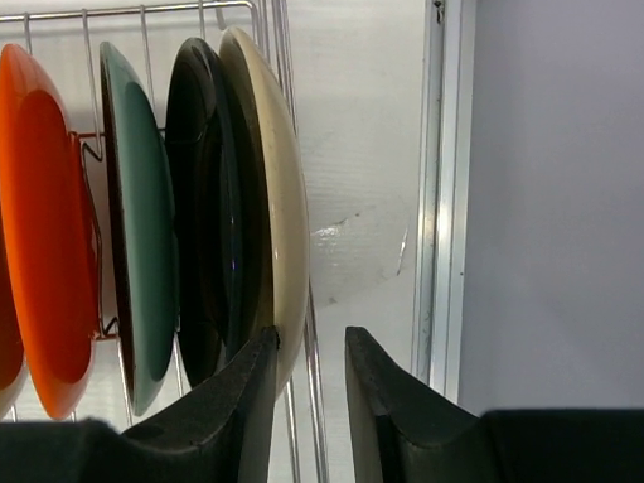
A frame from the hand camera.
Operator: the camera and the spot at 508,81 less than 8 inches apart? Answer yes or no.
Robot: no
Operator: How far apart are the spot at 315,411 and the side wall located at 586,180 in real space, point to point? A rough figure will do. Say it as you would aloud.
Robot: eight inches
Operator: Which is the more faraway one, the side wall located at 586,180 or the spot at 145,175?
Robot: the side wall located at 586,180
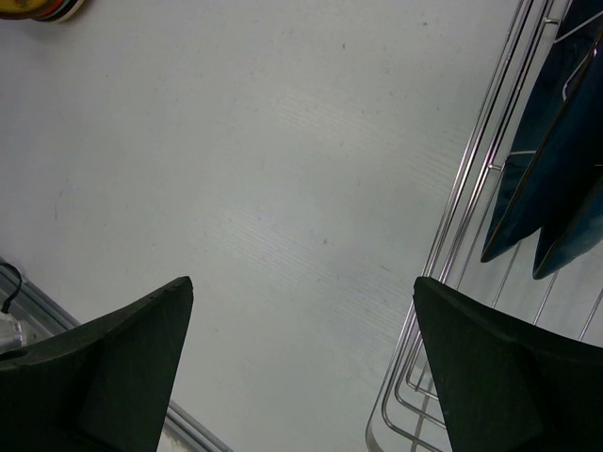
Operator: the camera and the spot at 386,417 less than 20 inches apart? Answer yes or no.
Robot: yes
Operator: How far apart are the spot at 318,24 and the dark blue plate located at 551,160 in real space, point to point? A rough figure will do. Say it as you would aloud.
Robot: ten inches
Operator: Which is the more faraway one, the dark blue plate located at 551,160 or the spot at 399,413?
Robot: the spot at 399,413
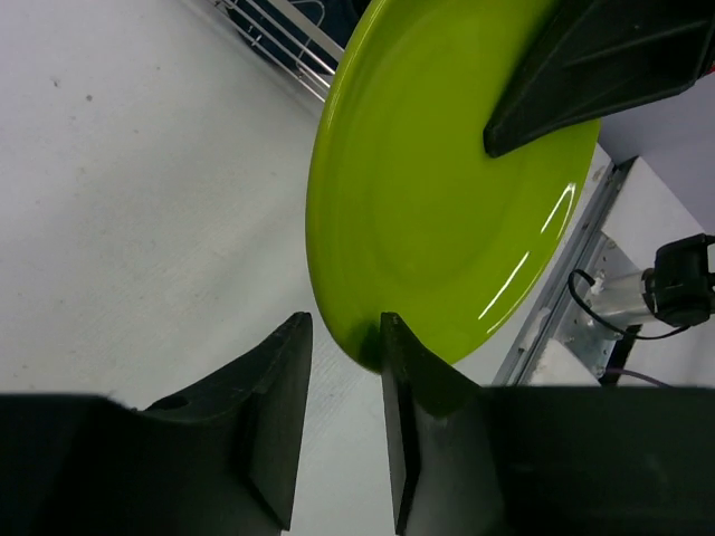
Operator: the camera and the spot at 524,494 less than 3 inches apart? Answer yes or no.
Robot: yes
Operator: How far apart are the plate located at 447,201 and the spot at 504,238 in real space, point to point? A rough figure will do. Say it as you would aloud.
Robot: two inches
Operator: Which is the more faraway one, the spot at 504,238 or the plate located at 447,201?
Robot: the spot at 504,238
